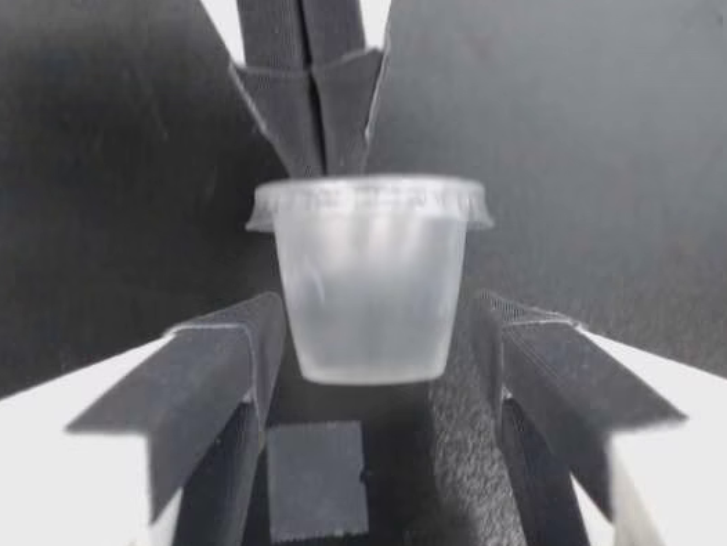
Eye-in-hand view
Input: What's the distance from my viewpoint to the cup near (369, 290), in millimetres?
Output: 141
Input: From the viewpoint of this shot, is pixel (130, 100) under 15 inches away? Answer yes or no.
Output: Yes.
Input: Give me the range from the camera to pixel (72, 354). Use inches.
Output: 6.5
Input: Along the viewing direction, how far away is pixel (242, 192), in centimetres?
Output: 18.1
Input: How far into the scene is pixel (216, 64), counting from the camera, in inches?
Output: 7.4
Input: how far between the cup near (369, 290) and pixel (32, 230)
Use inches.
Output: 2.8
